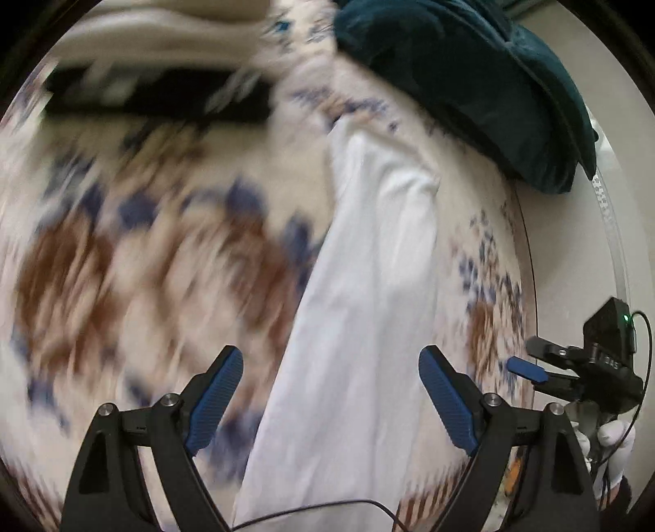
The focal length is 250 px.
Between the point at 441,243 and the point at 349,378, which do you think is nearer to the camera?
the point at 349,378

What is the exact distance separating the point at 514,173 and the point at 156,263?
0.891 m

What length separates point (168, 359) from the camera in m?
0.170

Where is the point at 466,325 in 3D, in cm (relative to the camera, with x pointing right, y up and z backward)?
(22.2, -7.9, -35.3)

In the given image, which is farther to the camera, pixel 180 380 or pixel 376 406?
pixel 376 406

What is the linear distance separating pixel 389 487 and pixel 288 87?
546mm

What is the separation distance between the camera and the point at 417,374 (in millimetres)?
287

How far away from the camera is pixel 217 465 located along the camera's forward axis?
16.5 cm

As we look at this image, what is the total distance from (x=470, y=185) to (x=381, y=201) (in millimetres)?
282

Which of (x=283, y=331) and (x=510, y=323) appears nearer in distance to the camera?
(x=283, y=331)

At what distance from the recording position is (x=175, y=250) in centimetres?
18.8

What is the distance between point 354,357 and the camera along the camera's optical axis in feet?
0.810

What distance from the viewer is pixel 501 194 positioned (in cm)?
53.2

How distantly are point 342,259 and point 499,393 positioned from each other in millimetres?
454

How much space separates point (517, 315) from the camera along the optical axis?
18.58 inches

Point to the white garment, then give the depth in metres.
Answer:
(360, 310), 0.260 metres

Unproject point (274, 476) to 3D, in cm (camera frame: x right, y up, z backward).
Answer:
(-5.1, -19.5, -18.2)

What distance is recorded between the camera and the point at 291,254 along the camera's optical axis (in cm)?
24.3
